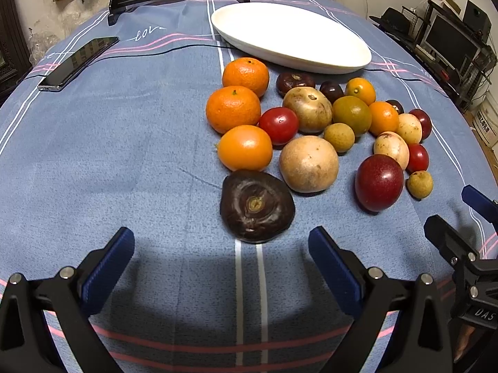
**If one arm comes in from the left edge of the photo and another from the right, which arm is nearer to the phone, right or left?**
left

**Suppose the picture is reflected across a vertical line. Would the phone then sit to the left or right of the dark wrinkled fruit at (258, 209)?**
right

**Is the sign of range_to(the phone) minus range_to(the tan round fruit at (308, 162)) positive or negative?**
positive

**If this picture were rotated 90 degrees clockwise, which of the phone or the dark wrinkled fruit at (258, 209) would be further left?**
the dark wrinkled fruit

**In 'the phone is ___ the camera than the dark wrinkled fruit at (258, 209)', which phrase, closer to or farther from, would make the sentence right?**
farther from

